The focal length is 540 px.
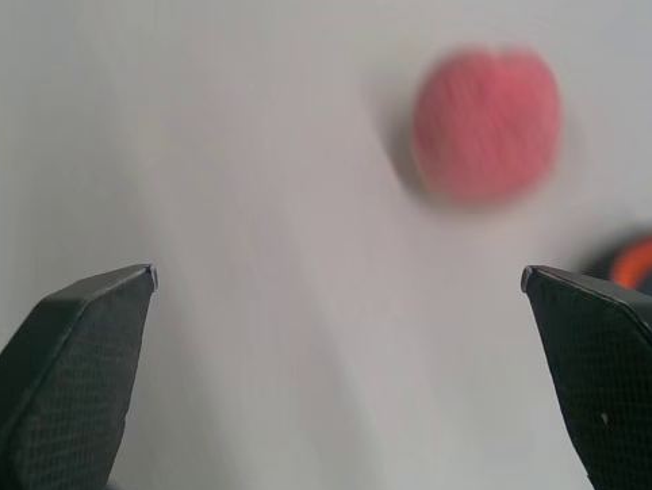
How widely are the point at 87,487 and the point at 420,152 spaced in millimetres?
178

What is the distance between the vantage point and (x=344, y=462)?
0.664 ft

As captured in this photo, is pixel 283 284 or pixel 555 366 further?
pixel 283 284

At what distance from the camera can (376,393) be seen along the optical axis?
21.1 centimetres

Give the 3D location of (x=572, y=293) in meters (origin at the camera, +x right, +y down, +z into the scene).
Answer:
(0.040, 0.008, 0.089)

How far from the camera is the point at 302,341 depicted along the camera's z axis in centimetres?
22.0

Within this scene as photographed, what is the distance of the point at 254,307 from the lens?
8.91 inches

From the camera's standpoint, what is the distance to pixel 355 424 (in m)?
0.21

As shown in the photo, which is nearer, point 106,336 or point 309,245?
point 106,336

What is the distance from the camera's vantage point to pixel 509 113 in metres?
0.20

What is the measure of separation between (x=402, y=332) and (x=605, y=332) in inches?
5.64

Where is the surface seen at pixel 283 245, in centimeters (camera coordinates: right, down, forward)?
(-1.9, 0.0, 23.8)

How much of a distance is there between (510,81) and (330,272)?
0.10 m

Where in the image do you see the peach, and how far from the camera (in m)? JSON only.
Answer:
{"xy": [486, 123], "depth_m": 0.196}

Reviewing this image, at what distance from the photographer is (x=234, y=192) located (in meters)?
0.25

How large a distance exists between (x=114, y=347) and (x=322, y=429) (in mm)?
141

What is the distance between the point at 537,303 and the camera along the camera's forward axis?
10.2 centimetres
